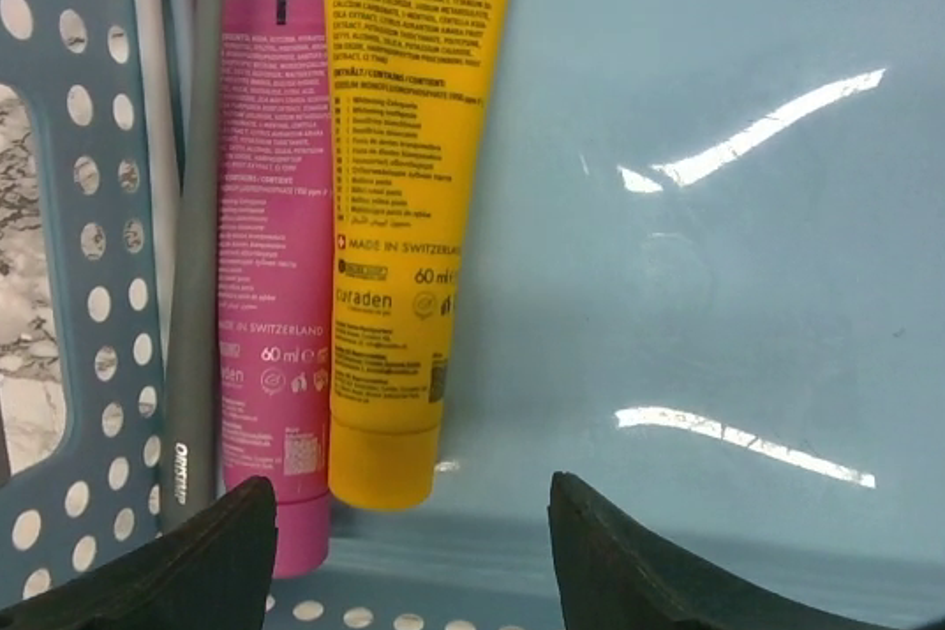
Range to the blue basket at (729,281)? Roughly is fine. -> Approximately 18 cm
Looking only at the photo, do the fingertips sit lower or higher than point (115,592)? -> Higher
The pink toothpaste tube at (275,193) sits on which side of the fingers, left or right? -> Left
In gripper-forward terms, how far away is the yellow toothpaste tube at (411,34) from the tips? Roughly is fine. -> Approximately 8 cm
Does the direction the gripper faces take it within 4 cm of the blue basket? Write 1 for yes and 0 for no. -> 0
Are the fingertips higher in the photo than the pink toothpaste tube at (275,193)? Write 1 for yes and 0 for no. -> 0
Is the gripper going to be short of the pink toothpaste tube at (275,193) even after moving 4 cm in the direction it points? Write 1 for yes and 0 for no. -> 1
